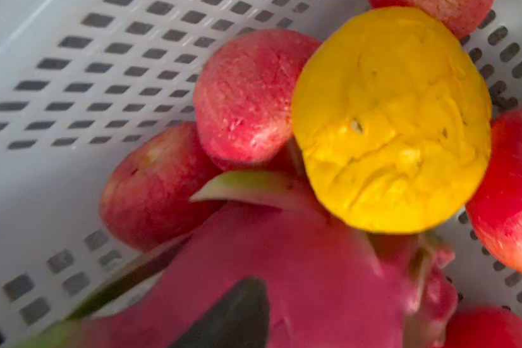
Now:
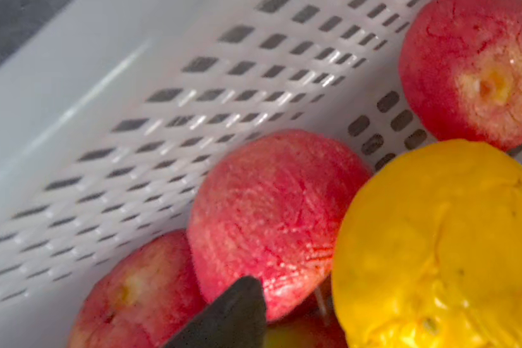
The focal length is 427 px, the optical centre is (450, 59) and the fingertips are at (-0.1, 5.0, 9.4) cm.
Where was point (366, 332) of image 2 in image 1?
[311, 135]
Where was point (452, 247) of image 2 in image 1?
[369, 58]
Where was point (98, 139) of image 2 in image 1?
out of view
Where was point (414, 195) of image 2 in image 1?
[348, 31]
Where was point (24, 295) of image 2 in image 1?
[71, 147]
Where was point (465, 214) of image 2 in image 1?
[382, 38]
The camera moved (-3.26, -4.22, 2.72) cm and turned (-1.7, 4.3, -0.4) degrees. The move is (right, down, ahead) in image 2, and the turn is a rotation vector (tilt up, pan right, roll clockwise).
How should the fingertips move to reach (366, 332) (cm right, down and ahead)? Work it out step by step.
Same point in image 1: (311, 135)
Lens distortion: small
Without the rotation = (311, 135) rotated by (1.7, -4.3, 0.4) degrees = (275, 123)
Disparity in y = 123 - 332 = -209 px
Pixels from centre = 123 - 59 = 64 px
Depth = (focal length · move down - pixels from centre · move ahead) / disparity = (427 · (-4.22) - 64 · 2.72) / (-209) = (-1801.94 - 174.08) / (-209) = -1976.02 / (-209) = 9.5 cm
Right of the camera ≈ -1.9 cm
Down from the camera ≈ 5.7 cm
From the fingertips = (right, down, depth) - fingertips = (-1.9, 5.7, 9.5) - (-0.1, 5.0, 9.4) = (-1.8, 0.7, 0.1) cm
Between the fingers? yes
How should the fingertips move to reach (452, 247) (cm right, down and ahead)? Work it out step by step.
Same point in image 1: (369, 58)
Lens distortion: small
Without the rotation = (369, 58) rotated by (1.7, -4.3, 0.4) degrees = (335, 45)
Disparity in y = 45 - 247 = -202 px
Pixels from centre = 45 - 59 = -14 px
Depth = (focal length · move down - pixels from centre · move ahead) / disparity = (427 · (-4.22) - (-14) · 2.72) / (-202) = (-1801.94 - (-38.08)) / (-202) = -1763.86 / (-202) = 8.7 cm
Right of the camera ≈ 0.0 cm
Down from the camera ≈ 3.6 cm
From the fingertips = (right, down, depth) - fingertips = (0.0, 3.6, 8.7) - (-0.1, 5.0, 9.4) = (0.1, -1.4, -0.7) cm
Between the fingers? maybe
